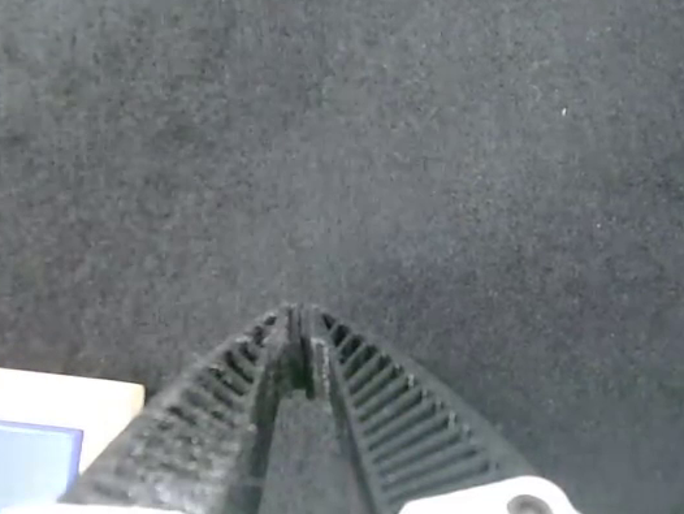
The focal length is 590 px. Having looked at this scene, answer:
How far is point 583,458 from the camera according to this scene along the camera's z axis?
0.147m

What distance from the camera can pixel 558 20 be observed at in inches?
6.21

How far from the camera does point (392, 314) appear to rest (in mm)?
151

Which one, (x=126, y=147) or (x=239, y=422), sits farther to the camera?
(x=126, y=147)

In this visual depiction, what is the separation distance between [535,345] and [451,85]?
71 mm

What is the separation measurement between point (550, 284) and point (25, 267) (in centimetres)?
13.5

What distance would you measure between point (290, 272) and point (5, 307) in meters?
0.073

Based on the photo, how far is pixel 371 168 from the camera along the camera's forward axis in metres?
0.155

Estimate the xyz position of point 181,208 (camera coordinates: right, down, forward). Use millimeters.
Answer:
(-42, -13, 154)

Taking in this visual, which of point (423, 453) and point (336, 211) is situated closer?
point (423, 453)

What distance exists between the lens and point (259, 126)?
0.156 meters

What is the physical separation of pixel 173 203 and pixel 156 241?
1.1 centimetres

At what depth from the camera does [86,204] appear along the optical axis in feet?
0.508

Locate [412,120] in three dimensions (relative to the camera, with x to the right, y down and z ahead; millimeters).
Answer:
(19, -36, 156)

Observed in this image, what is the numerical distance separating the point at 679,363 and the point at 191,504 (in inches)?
4.95

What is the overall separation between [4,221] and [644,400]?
6.66 inches

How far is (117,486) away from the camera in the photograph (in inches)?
3.26

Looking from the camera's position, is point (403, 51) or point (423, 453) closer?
point (423, 453)

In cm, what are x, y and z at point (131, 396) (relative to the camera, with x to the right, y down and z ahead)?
(-5.2, 3.4, 14.7)

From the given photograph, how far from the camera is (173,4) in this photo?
159 mm

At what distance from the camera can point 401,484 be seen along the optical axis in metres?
0.085
